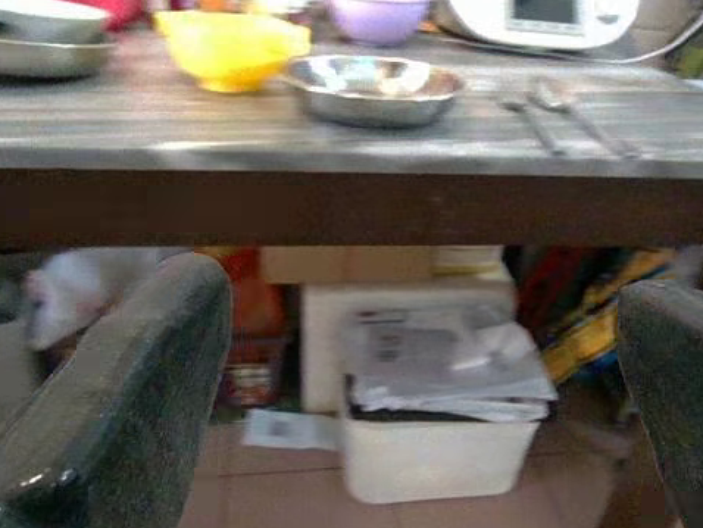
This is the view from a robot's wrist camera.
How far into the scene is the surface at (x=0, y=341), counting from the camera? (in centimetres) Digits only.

99.7

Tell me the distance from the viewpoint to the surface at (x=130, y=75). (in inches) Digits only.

23.1

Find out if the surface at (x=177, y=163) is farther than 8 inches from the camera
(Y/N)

Y

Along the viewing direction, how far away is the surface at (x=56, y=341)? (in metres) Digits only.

1.039

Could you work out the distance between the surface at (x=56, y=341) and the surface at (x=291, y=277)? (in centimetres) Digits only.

40.7

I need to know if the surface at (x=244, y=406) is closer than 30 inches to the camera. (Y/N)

N

